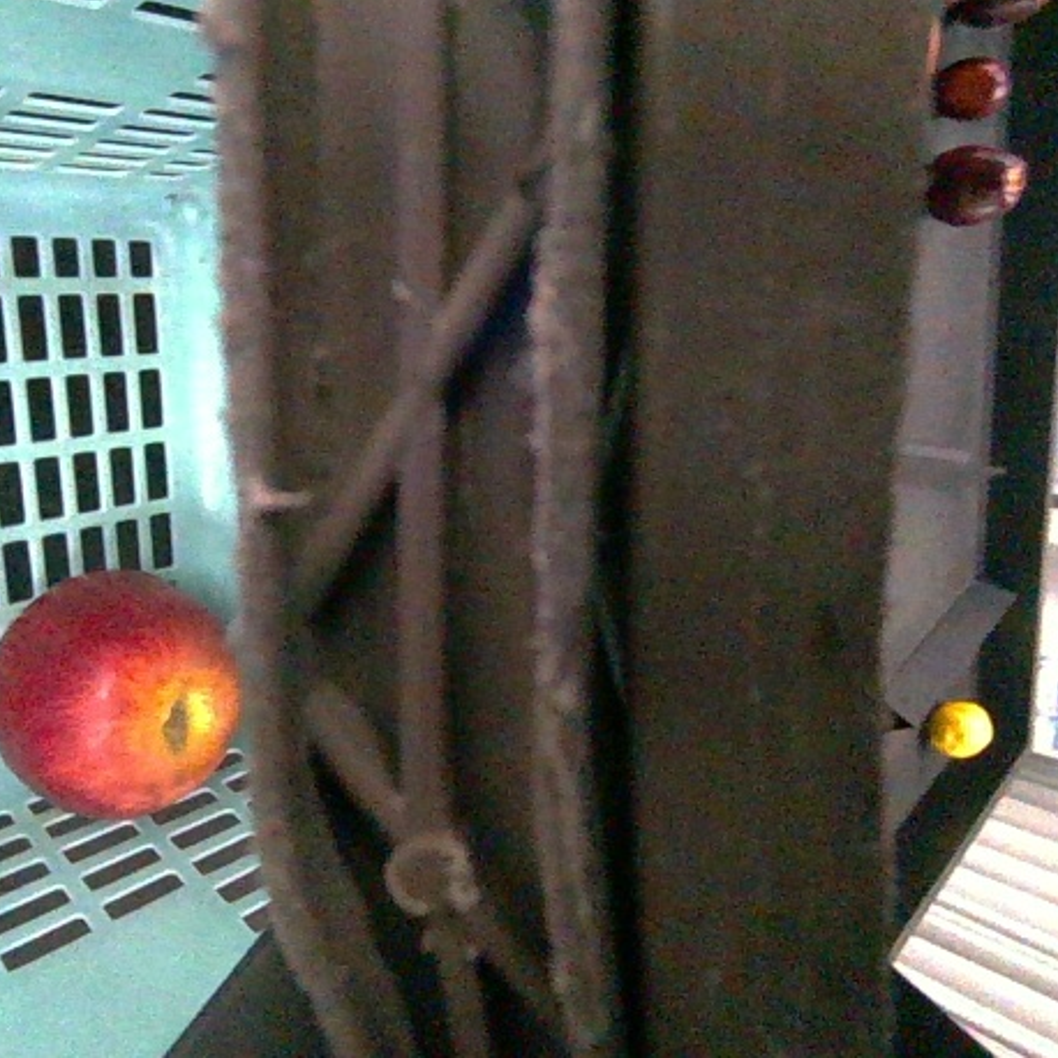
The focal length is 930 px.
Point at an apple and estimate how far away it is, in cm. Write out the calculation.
Pixel: (109, 682)
Edges: (28, 609), (201, 782)
Span in the image = √((201 − 28)² + (782 − 609)²) = 245 px
Real span ≈ 7.5 cm
Distance from the camera = focal length × real span / span in the image = 930 × 7.5 / 245 = 28.5 cm
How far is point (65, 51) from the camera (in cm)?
19.3
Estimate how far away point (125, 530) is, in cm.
33.2
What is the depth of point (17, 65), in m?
0.198
